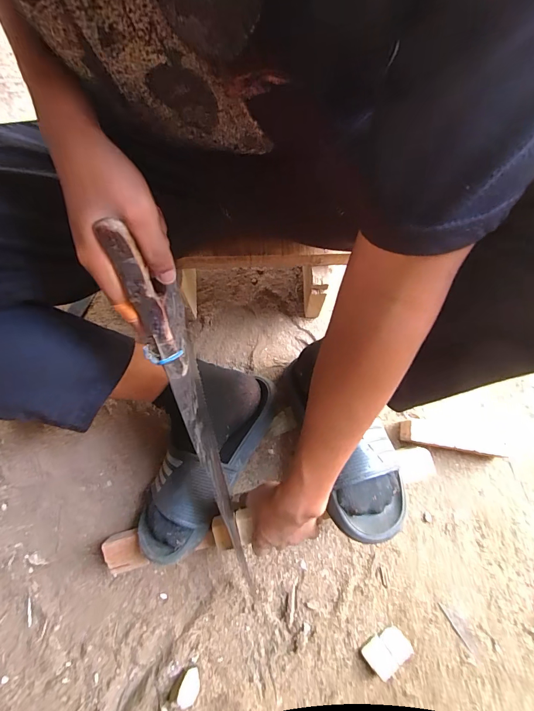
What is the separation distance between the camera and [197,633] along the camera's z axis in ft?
1.550

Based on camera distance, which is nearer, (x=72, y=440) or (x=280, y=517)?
(x=280, y=517)

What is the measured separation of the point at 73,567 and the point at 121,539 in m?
0.113

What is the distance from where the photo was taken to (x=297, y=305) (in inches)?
23.07

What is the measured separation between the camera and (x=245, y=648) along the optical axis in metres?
0.470

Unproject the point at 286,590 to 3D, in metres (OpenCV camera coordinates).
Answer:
(0.026, 0.328, 0.486)

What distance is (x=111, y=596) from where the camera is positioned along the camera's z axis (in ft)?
1.607

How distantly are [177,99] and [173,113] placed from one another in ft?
0.037

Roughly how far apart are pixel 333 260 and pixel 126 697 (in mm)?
645

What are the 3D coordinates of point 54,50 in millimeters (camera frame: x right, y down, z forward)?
(-132, -190, 217)

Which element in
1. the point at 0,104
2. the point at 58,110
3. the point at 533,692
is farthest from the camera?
the point at 0,104

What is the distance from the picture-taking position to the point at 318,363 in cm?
29.1

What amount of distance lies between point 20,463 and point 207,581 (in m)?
0.337

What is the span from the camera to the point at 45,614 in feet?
1.591

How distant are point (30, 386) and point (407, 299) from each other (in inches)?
14.85

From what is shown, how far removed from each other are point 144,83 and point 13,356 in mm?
276

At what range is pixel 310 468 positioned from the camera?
30.9 centimetres

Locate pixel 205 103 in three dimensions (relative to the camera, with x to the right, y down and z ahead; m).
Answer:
(-0.043, -0.175, 0.242)

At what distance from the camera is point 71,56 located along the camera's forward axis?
21.9cm

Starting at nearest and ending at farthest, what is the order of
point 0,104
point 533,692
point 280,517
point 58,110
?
point 58,110 → point 280,517 → point 533,692 → point 0,104

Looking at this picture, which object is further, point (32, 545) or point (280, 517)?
point (32, 545)

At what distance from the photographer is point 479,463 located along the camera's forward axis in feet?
1.743
